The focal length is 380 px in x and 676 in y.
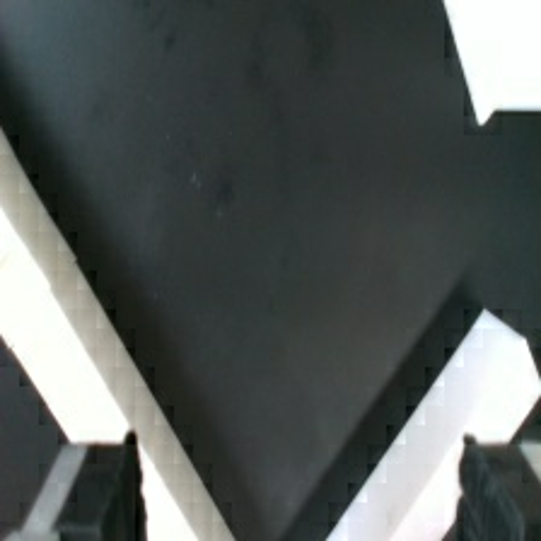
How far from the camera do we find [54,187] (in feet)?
0.566

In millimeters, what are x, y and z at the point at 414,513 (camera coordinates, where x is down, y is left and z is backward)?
(68, -69, -188)

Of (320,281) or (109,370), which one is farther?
(320,281)

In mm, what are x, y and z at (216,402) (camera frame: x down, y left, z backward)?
(39, 30, -196)

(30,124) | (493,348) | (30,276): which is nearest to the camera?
(30,276)

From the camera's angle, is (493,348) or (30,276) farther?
(493,348)

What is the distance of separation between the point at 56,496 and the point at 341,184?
150 millimetres

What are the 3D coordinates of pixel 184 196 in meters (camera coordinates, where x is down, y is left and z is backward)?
(-0.019, 0.043, -0.182)

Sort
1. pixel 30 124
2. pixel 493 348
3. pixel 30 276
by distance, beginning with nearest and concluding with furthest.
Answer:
pixel 30 276
pixel 30 124
pixel 493 348

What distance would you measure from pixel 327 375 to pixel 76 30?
151mm

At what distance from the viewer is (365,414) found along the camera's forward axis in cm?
21.1

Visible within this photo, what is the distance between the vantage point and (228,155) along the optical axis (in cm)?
18.3

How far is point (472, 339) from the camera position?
21.0 cm

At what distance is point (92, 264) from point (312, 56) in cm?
11.8

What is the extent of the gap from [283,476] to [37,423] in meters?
0.123

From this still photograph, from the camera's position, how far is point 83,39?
167mm

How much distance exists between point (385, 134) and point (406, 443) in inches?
3.75

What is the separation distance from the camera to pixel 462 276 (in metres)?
0.210

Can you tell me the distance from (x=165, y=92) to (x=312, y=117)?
70 millimetres

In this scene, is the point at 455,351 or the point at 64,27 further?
the point at 455,351

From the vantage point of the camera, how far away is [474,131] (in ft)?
0.659

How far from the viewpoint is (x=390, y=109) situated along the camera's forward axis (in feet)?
0.631

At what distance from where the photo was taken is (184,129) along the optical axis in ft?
0.585
